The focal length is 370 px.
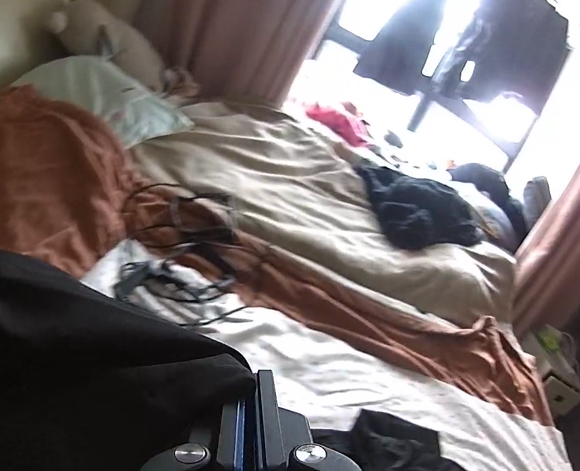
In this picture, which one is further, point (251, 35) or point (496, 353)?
point (251, 35)

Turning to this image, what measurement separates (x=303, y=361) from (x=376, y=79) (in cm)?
145.2

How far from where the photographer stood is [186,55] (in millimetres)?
1222

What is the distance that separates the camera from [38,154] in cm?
53.2

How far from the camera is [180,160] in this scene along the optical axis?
2.768ft

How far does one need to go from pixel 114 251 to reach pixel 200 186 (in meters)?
0.29

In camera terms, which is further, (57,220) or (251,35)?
(251,35)

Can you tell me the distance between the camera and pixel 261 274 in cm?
69.3

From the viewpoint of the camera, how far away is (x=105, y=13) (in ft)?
2.65

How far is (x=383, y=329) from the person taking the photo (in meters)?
0.75

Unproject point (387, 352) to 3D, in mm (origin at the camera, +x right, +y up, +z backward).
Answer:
(197, -225, -685)

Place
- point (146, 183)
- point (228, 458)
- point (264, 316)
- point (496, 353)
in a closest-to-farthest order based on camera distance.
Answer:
point (228, 458), point (264, 316), point (146, 183), point (496, 353)

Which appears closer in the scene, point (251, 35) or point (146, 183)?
point (146, 183)

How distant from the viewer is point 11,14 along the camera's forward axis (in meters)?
0.59

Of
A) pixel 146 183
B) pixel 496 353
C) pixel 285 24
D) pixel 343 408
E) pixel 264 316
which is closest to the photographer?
pixel 343 408

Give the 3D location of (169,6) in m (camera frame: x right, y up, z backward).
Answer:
(-0.411, 0.878, -1.139)

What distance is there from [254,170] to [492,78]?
53.84 inches

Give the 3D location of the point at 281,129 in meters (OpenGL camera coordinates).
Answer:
(-0.024, 0.362, -1.218)

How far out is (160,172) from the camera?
0.78m

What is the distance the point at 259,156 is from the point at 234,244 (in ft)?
1.38

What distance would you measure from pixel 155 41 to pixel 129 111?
70.0 cm

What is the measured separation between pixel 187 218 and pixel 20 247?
321mm

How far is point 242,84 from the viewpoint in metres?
1.27
